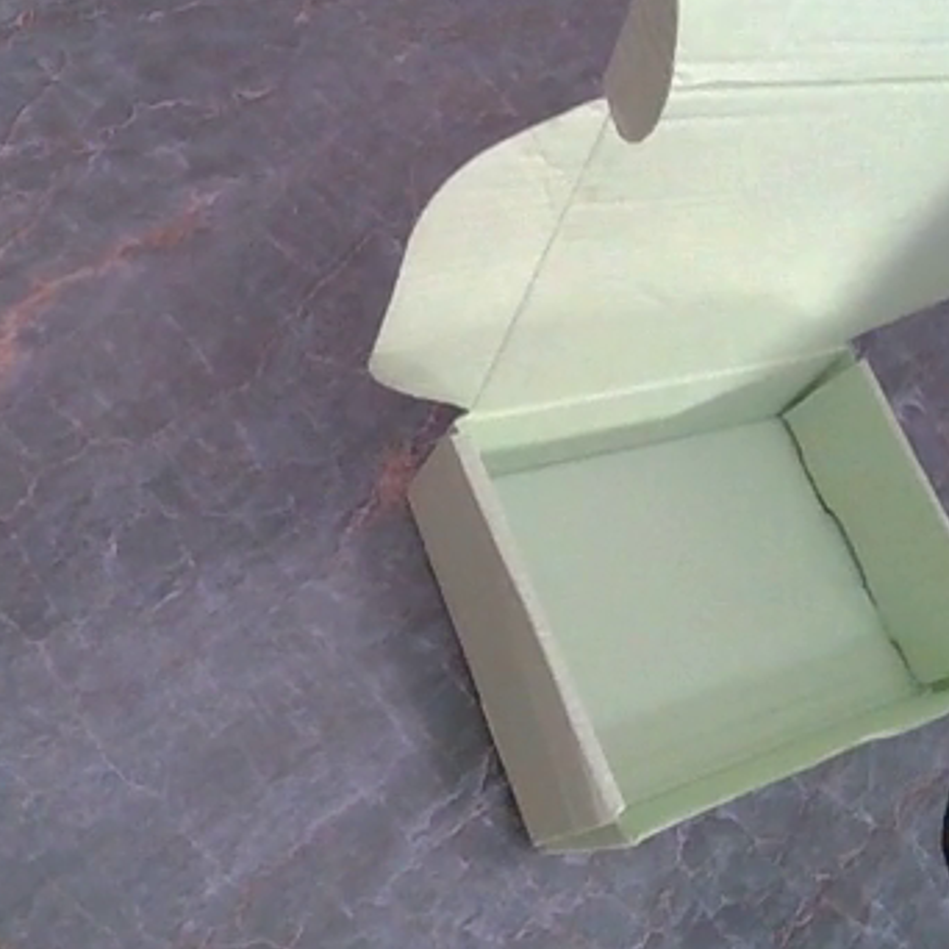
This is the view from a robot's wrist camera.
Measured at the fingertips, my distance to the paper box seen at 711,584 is 25.7cm.
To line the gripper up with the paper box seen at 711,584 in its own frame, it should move 9.3cm right and 12.6cm down.
